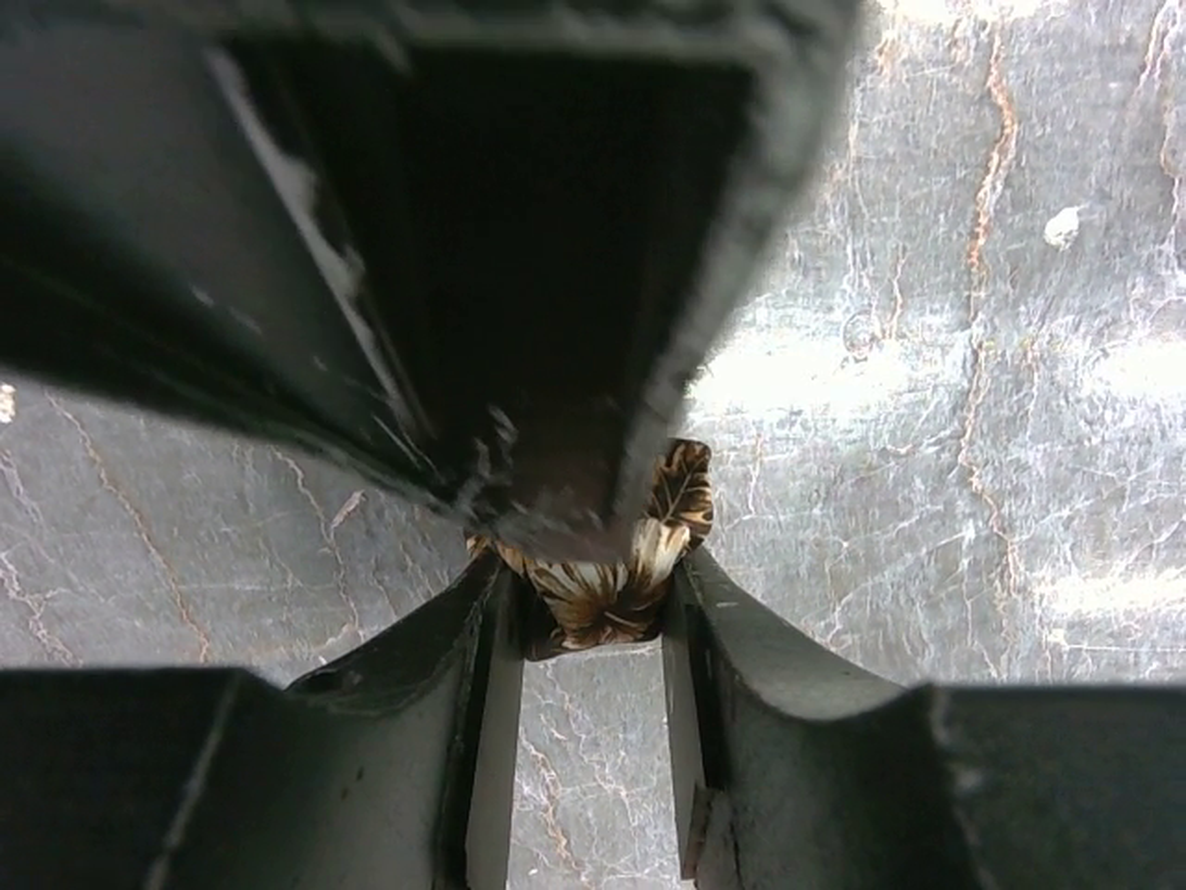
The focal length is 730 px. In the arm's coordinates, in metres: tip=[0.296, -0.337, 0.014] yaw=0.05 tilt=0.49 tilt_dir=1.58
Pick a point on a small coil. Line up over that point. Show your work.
Small coil: pixel (605, 579)
Going straight down, the gripper lands at: (595, 538)
Offset right in the image ≈ 0.001 m
Offset up in the image ≈ 0.009 m, after correcting for the viewing angle (in raw pixels, the point is below the landing spot)
Image right, in the arm's axes = (cos(yaw), sin(yaw)) = (cos(0.05), sin(0.05)) = (0.999, 0.050)
Image up, in the arm's axes = (-sin(yaw), cos(yaw)) = (-0.050, 0.999)
Move = offset right · image right + offset up · image up = 0.001 · (0.999, 0.050) + 0.009 · (-0.050, 0.999) = (0.001, 0.009) m
New position = tip + move = (0.296, -0.337) + (0.001, 0.009) = (0.297, -0.328) m
Distance to move = √(0.001² + 0.009²) = 0.009 m
Lined up to begin with (within 0.02 m)? 0.009 < 0.02, so yes
